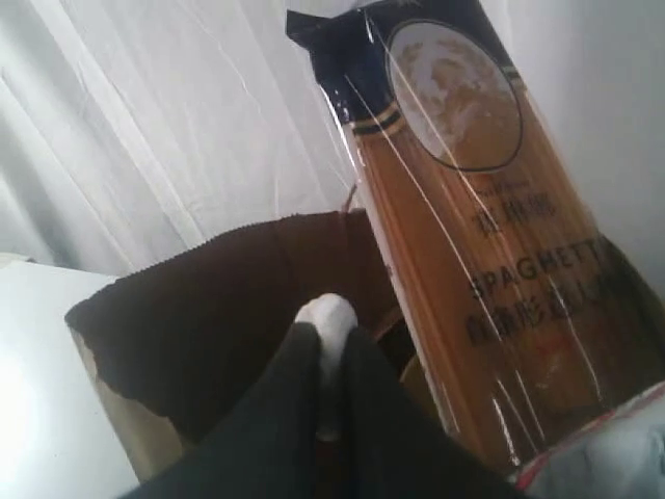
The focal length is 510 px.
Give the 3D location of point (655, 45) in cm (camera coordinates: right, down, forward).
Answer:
(23.1, -13.0, 36.8)

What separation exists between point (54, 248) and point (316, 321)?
4.039 feet

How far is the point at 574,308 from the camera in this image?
0.18m

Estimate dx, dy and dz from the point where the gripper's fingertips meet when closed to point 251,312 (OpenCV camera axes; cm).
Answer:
(-4.0, 1.1, 14.0)

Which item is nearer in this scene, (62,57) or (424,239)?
(424,239)

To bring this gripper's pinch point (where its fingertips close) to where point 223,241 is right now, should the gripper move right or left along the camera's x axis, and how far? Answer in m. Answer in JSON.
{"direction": "left", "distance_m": 0.056}

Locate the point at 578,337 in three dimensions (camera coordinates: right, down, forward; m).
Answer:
(0.083, 0.037, 0.175)

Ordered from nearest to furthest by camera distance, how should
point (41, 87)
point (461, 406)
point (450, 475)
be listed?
point (450, 475)
point (461, 406)
point (41, 87)

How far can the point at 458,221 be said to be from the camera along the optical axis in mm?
189

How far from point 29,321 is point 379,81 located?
2.596 feet

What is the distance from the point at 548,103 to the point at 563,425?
333mm

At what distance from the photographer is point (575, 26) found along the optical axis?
38.8 cm

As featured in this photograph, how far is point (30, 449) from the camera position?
57.2 centimetres

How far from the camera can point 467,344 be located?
0.18 meters

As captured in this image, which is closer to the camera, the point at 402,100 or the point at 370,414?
the point at 370,414

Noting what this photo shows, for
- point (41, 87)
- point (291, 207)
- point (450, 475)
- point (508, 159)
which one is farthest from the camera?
point (41, 87)

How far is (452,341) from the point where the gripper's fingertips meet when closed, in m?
0.07

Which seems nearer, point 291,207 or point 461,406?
point 461,406

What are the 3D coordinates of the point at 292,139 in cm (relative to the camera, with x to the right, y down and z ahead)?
(-4.7, -10.6, 61.5)

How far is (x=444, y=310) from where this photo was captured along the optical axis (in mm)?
183

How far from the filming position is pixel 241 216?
0.76 m

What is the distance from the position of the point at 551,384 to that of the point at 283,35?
45.3 centimetres

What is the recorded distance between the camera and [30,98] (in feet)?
2.76

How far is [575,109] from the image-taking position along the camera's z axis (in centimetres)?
42.3

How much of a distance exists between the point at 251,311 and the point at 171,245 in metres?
0.69

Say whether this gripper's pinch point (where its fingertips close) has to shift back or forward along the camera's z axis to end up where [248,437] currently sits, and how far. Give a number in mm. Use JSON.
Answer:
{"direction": "back", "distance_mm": 48}

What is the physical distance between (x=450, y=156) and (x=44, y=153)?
93.4cm
